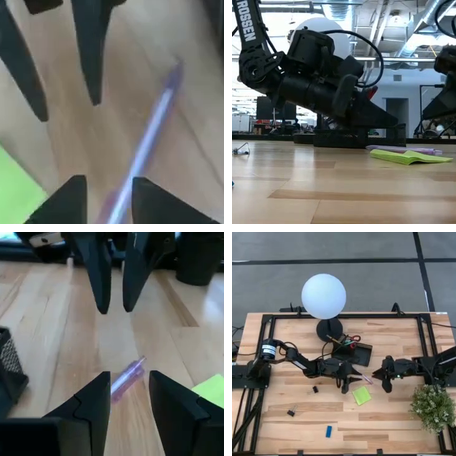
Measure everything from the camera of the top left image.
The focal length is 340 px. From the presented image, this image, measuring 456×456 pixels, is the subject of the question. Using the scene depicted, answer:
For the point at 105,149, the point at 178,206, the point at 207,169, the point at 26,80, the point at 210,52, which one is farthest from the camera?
the point at 210,52

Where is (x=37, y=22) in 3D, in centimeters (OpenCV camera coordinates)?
(-6.3, -7.4, 28.6)

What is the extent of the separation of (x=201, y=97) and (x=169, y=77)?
0.025m

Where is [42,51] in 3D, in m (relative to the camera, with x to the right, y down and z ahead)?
(-0.053, -0.046, 0.262)

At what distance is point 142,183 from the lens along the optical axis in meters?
0.101

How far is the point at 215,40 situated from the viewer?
0.228m

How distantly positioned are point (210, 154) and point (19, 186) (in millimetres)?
105

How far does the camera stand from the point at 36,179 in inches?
7.63

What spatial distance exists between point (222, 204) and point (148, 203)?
0.296 feet

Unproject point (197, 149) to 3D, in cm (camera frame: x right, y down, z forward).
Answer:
(4.4, 2.0, 18.4)

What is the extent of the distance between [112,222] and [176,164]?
0.045m

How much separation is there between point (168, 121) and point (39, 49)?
122mm

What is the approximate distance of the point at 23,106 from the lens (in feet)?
0.759

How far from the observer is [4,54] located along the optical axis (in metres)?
0.154

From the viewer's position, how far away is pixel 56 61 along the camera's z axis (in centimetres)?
25.1

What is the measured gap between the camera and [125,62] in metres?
0.234

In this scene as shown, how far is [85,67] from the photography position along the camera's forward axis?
0.152 metres

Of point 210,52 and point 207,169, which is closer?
point 207,169

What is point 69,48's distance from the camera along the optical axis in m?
0.257

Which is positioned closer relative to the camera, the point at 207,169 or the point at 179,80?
the point at 207,169

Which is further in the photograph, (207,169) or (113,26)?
(113,26)

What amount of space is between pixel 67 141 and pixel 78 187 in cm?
11.4

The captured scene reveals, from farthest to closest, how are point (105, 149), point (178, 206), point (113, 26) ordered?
point (113, 26), point (105, 149), point (178, 206)
